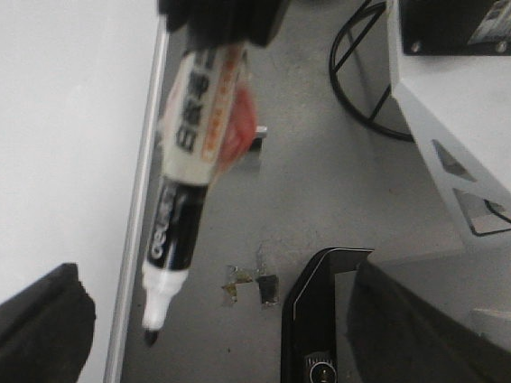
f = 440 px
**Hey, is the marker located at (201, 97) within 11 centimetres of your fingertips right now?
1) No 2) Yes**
2) Yes

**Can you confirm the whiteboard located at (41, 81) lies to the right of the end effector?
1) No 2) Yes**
1) No

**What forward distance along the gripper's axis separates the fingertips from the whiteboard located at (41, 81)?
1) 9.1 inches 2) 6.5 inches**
1) 9.1 inches

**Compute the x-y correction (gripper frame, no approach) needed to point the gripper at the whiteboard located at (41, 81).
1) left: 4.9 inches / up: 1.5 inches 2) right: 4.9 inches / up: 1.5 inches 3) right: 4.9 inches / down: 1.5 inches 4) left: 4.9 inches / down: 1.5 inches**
1) left: 4.9 inches / up: 1.5 inches

